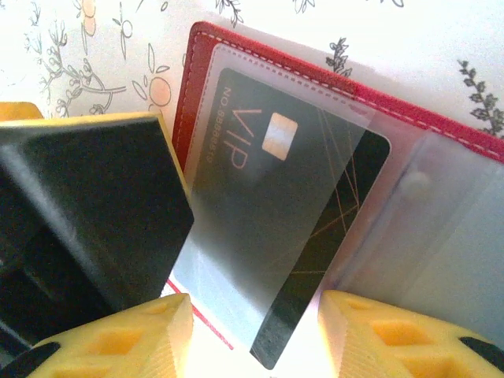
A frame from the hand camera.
<question>Looking at this photo, what's the depth of the card holder at (x=327, y=183) in centimetres? No need to be exact. Just the number.</question>
<answer>9</answer>
<question>Tell me whether the black credit card at (x=287, y=171) is above or below the gripper axis in the wrist view, and how far. (Unit: centimetres) No need to be exact.</question>
<answer>4 up</answer>
<question>The card holder at (x=327, y=183) — how much sideways and how much up or down to line up in centimetres? No need to be exact.</question>
<answer>2 right and 4 up</answer>
<question>how far left-right is the black credit card at (x=287, y=171) relative to the hand
(Unit: centimetres) No need to be exact.</question>
<answer>1 right</answer>
